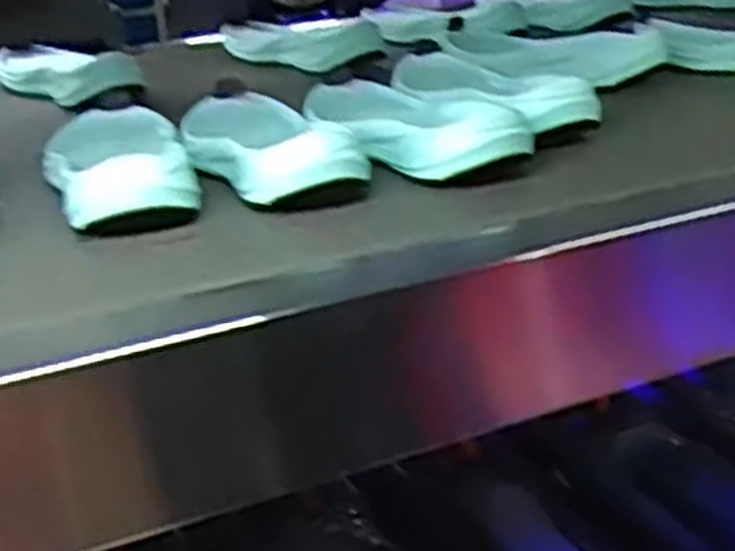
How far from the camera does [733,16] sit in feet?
3.812

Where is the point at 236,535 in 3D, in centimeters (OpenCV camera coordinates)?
(-13.0, 26.0, 100.2)

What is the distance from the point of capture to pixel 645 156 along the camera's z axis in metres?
0.832

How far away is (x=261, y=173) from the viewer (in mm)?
584

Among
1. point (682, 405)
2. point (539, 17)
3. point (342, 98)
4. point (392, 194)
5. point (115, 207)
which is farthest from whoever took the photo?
point (682, 405)

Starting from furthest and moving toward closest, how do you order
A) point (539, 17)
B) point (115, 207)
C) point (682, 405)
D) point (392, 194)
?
point (682, 405) > point (539, 17) > point (392, 194) > point (115, 207)

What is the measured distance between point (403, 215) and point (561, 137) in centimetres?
13.1

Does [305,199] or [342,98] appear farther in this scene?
[342,98]

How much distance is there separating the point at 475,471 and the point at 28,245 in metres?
0.605

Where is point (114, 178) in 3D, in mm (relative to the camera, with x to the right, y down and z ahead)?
(-141, -54, 560)

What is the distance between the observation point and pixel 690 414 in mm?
1188

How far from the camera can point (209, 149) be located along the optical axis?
0.680 meters

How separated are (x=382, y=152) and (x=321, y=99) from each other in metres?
0.148

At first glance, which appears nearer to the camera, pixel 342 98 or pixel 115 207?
pixel 115 207

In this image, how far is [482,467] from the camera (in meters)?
1.050

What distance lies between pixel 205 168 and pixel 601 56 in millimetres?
359

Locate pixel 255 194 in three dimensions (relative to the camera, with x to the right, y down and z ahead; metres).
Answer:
(-0.066, -0.048, 0.590)

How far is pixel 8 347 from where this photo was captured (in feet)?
1.716

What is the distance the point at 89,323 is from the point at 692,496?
80.6 cm

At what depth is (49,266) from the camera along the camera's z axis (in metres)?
0.568

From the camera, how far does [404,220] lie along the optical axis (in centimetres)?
62.5

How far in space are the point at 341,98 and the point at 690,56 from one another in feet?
0.998

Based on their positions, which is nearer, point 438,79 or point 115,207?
point 115,207
